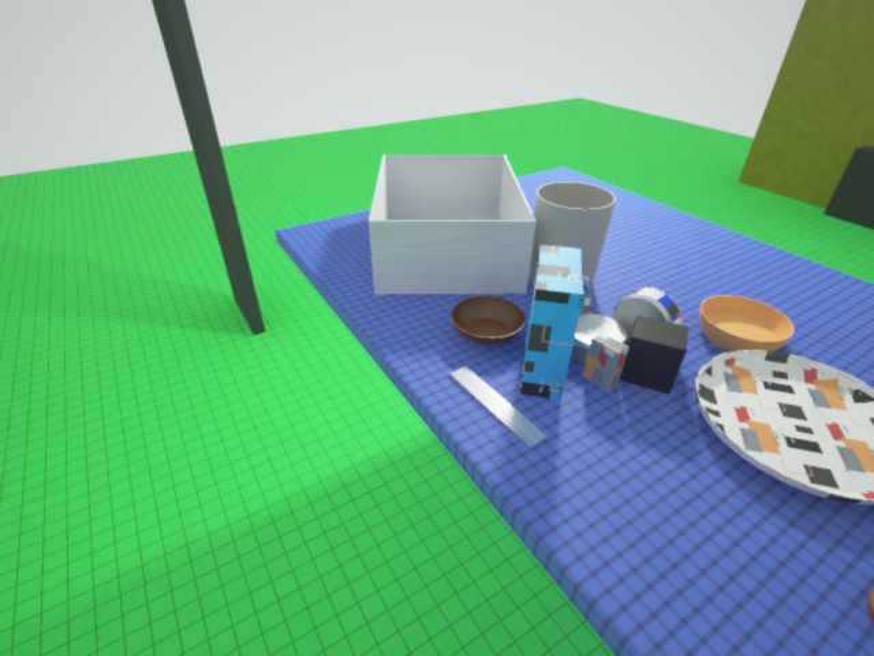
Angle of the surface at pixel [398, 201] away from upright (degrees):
0°
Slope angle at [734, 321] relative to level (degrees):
1°
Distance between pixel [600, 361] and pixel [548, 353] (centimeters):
9 centimeters
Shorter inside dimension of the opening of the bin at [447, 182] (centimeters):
25 centimeters
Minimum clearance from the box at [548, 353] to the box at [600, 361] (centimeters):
3 centimeters
